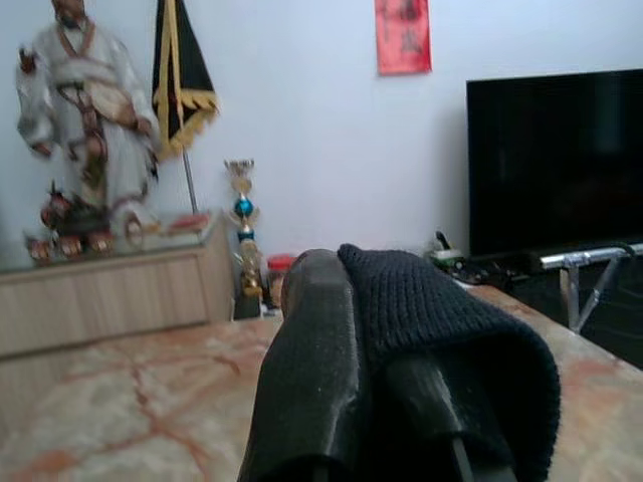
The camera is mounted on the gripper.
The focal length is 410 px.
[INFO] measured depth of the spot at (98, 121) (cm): 116.6
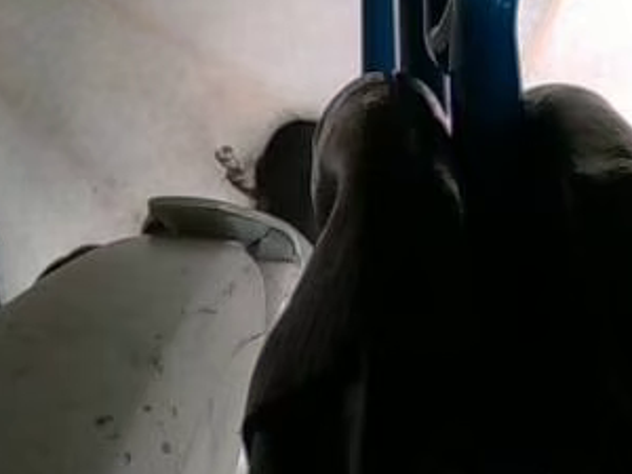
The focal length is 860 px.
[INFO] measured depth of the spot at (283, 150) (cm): 62.2
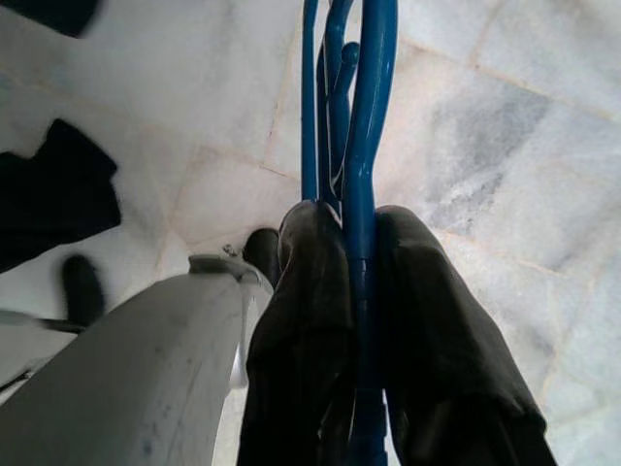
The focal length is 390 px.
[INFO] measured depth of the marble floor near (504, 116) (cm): 61.8
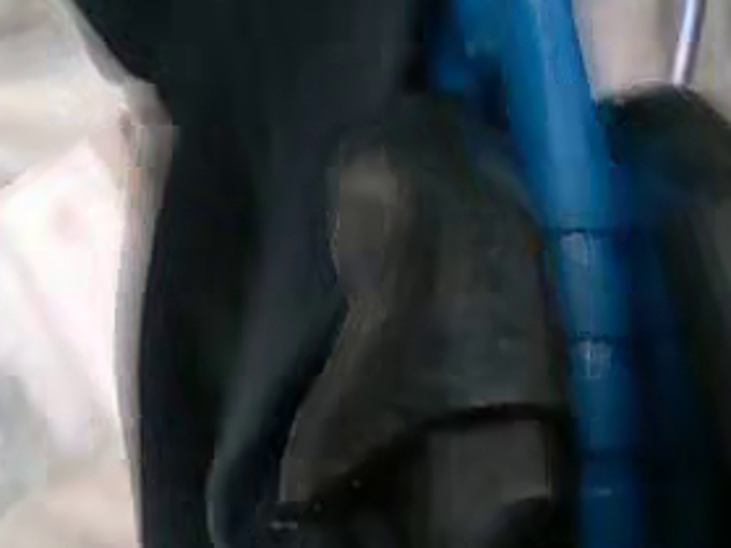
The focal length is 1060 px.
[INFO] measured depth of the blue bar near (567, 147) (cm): 8.1
